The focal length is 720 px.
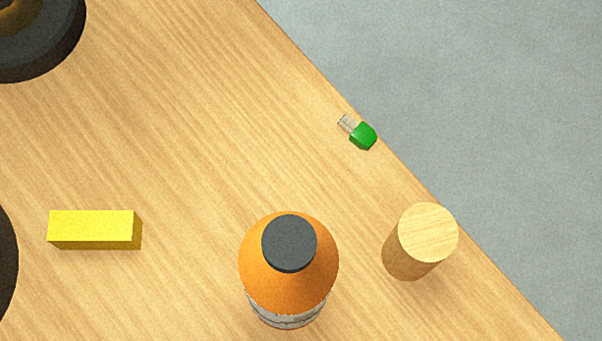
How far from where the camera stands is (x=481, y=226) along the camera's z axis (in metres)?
1.364

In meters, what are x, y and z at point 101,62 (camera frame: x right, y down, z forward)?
(-0.171, -0.093, 0.613)

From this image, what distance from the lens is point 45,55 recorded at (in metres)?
0.584

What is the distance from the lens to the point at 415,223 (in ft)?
1.601

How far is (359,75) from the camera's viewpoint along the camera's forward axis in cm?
145.1

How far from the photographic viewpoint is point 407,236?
0.485 meters

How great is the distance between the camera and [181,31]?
24.55 inches

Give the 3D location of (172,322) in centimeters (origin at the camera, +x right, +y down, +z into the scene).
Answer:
(-9.8, 11.6, 55.0)

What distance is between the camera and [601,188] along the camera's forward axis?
139.2cm

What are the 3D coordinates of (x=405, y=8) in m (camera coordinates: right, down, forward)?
(0.220, -0.342, 1.499)

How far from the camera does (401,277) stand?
55.3 centimetres

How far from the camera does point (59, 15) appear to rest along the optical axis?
587mm
